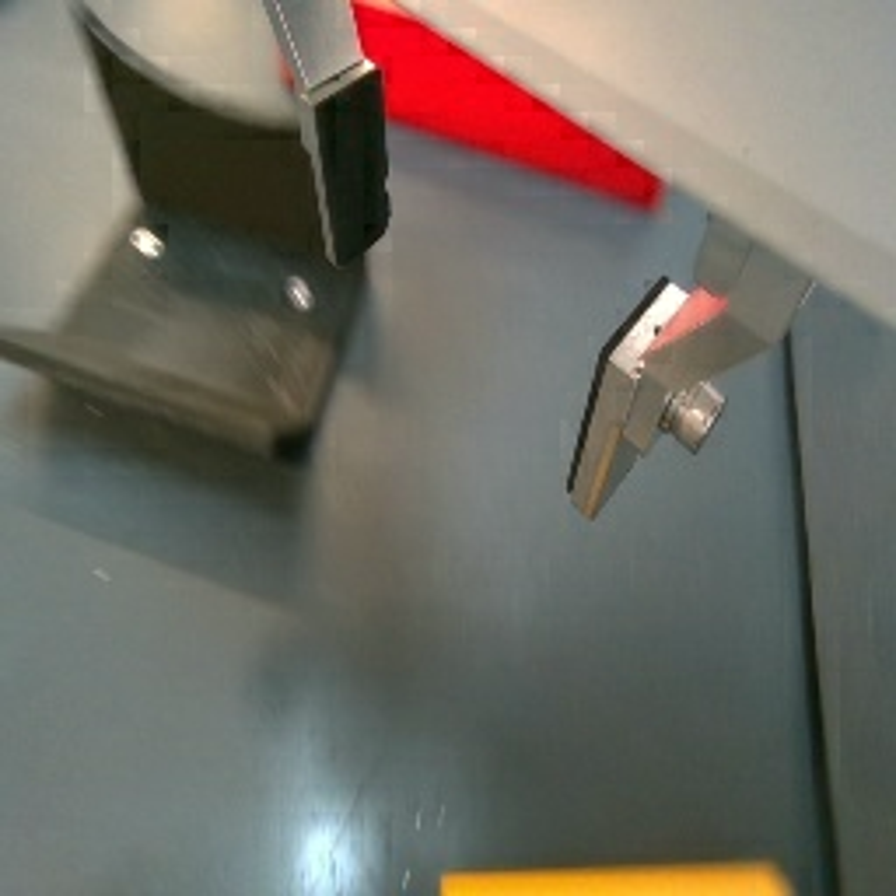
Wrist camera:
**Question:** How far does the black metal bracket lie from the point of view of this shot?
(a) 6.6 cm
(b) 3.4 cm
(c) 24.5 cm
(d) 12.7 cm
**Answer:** c

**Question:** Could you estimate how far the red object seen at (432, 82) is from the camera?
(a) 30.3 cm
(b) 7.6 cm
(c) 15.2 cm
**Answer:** a

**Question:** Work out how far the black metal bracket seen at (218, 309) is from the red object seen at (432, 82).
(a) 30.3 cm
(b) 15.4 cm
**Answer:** b

